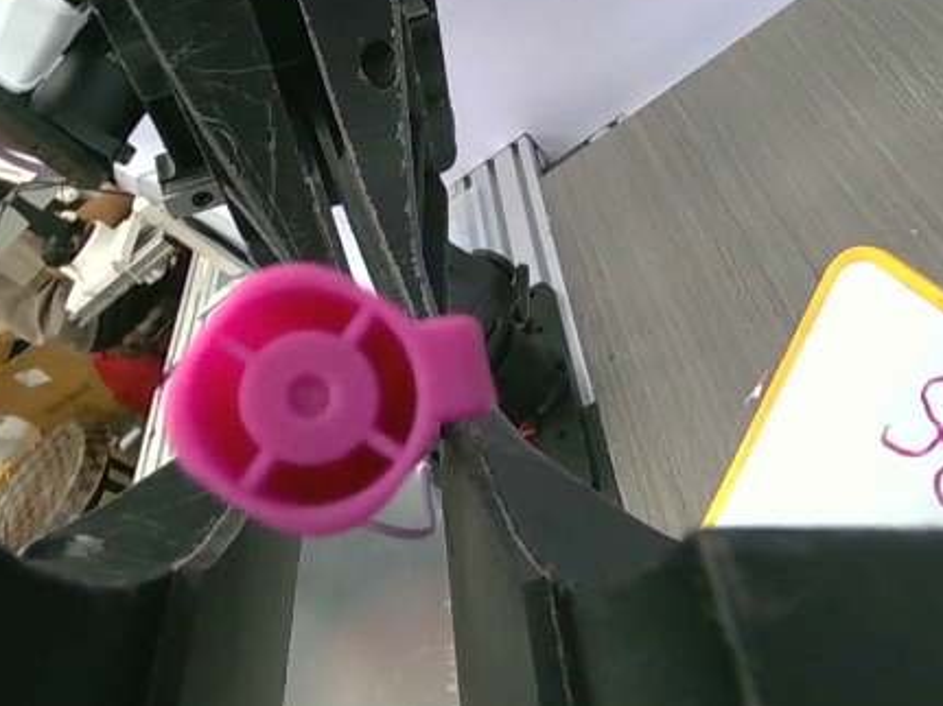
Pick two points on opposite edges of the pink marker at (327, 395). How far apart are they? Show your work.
Real size ≈ 1.9 cm
Opposite edges: (244, 509), (392, 306)
Size in the image = √((392 - 244)² + (509 - 306)²) = 251 px
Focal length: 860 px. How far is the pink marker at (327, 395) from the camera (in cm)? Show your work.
Depth = focal length × real size / size in the image = 860 × 1.9 / 251 = 6.5 cm
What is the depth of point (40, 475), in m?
2.561
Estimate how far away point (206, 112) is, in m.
0.170
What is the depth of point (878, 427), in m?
0.328
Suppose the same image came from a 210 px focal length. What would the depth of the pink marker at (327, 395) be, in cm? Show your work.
Depth = focal length × real size / size in the image = 210 × 1.9 / 251 = 1.6 cm
